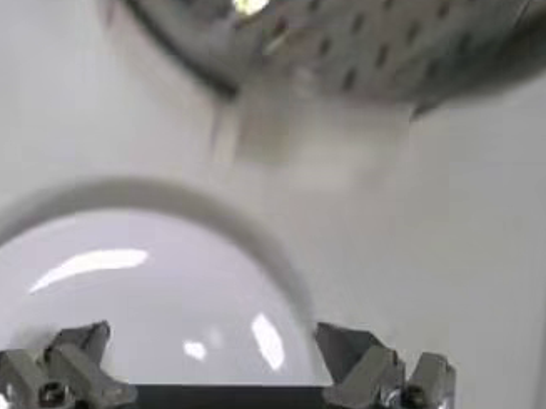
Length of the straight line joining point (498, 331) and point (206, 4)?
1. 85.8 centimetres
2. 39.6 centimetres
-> 2. 39.6 centimetres
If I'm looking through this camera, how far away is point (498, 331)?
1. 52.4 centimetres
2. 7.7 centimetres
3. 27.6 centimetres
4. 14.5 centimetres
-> 1. 52.4 centimetres
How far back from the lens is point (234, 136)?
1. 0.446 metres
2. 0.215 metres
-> 1. 0.446 metres
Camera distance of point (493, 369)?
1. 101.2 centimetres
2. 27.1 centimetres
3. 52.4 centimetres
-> 3. 52.4 centimetres
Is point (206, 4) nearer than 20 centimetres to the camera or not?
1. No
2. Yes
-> 1. No
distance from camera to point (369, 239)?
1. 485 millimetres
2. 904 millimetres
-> 1. 485 millimetres
